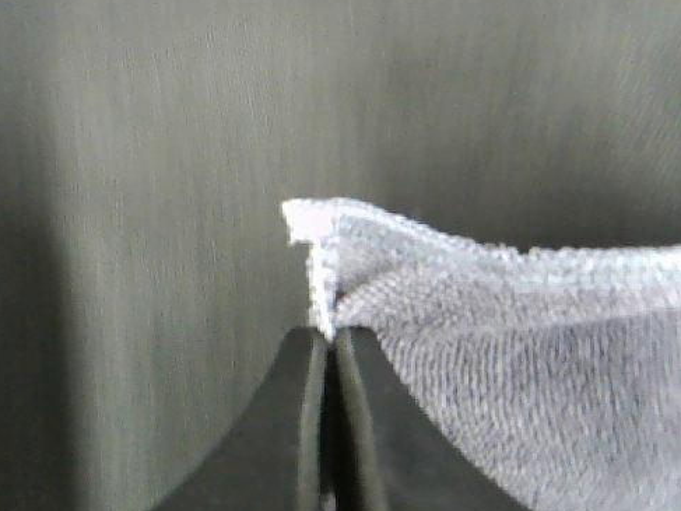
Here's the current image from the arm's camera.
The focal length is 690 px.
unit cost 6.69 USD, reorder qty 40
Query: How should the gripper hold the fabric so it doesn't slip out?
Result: Pinch it firmly near the corner.
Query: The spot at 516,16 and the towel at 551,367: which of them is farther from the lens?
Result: spot at 516,16
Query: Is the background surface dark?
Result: Yes, it's dark grey.
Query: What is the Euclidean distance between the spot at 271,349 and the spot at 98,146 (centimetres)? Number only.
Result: 8.9
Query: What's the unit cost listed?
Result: The unit cost is 6.69 USD.
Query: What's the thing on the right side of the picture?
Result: It's a light grey piece of fabric with a pale stitched edge, like a towel.
